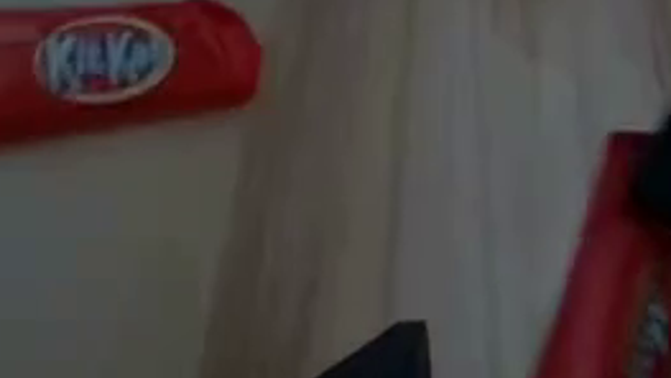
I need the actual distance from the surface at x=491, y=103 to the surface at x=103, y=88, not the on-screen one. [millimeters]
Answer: 153 millimeters
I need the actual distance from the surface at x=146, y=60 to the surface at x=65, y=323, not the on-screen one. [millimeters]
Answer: 69 millimeters
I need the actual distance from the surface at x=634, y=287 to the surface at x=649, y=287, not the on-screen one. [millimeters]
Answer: 3 millimeters
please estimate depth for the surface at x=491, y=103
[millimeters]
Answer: 319 millimeters
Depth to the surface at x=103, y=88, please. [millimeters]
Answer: 217 millimeters
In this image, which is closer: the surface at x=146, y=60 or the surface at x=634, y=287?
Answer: the surface at x=634, y=287
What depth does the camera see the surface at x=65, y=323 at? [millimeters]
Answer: 195 millimeters
